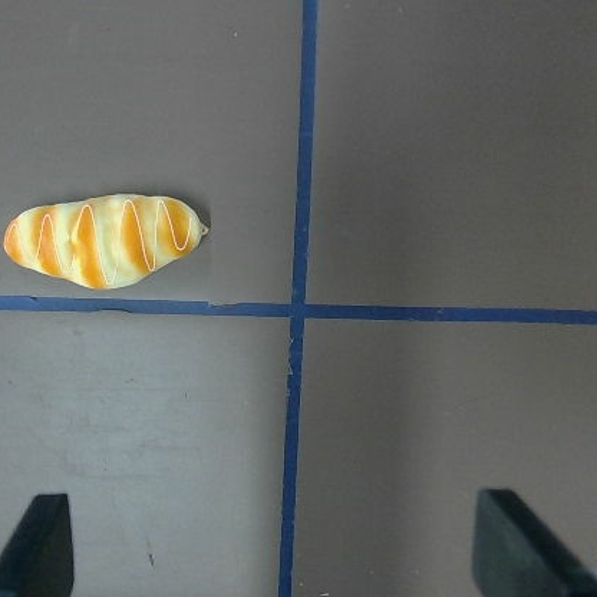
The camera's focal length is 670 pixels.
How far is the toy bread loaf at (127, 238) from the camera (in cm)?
45.6
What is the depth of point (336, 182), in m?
0.465
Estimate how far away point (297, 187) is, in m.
0.466
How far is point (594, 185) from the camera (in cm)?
46.1
